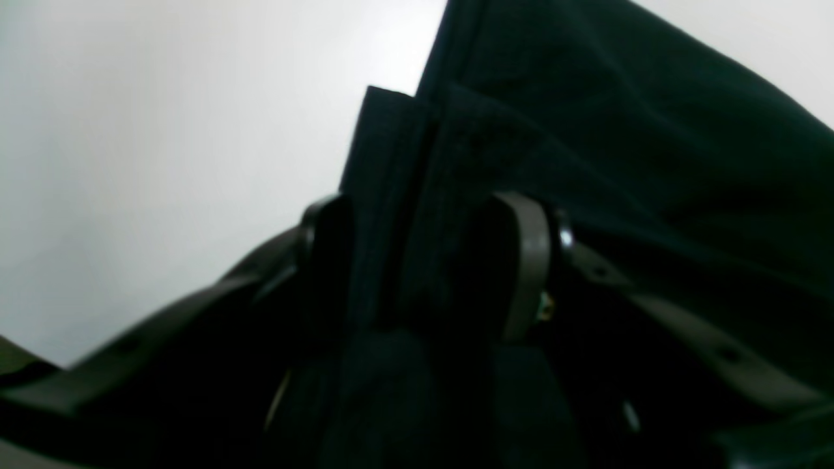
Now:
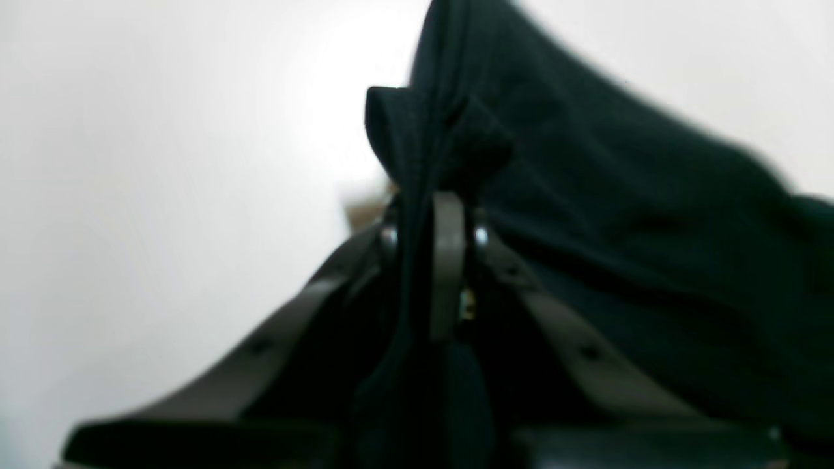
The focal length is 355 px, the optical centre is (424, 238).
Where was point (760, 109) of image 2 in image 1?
out of view
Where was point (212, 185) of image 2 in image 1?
out of view
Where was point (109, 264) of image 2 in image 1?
[218, 55]
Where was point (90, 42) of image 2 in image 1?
out of view
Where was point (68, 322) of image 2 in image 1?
[177, 109]
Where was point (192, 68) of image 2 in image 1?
out of view
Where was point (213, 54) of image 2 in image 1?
out of view
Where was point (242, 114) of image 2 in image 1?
out of view
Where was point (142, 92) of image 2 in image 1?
out of view
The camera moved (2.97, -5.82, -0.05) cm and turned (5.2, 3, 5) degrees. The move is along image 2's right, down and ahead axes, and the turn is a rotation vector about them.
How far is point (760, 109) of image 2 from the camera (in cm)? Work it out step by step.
Match in image 1: out of view, so can't triangulate
Depth: about 20.0 cm
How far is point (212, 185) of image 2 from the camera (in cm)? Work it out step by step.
Match in image 1: out of view, so can't triangulate
Depth: about 14.0 cm
